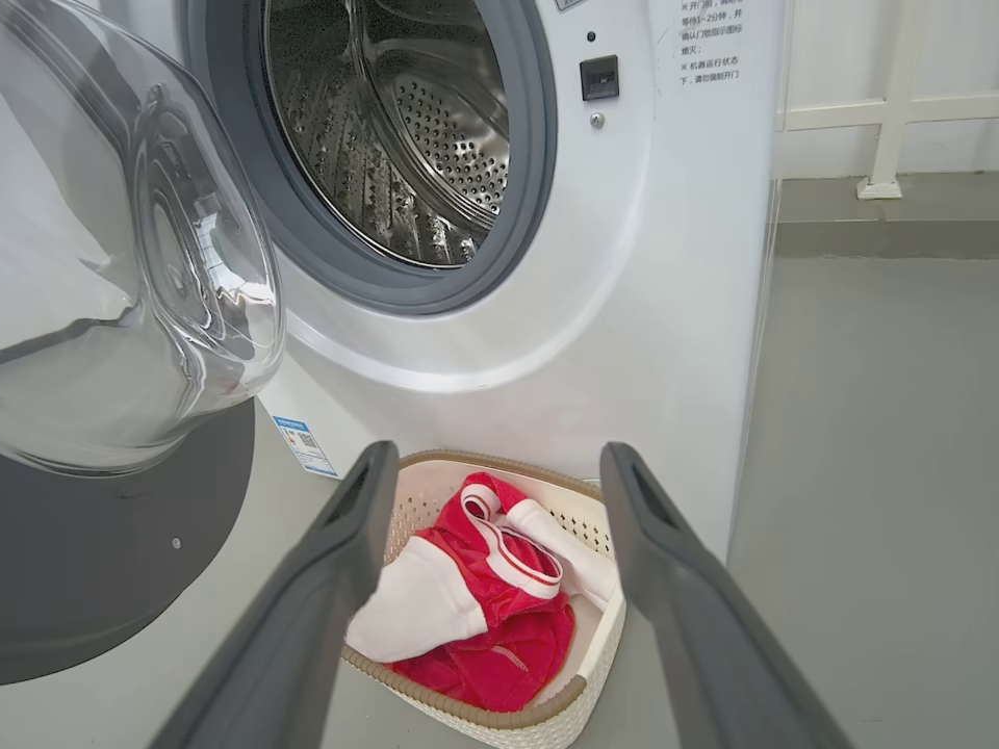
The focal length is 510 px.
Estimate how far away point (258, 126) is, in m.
0.49
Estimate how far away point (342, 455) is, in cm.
69.3
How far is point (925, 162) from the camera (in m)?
0.98
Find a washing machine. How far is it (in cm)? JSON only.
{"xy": [582, 214], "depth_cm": 35.9}
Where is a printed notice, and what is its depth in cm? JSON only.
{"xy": [707, 55], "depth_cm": 25.8}
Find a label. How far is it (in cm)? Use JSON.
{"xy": [296, 430], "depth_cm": 71.4}
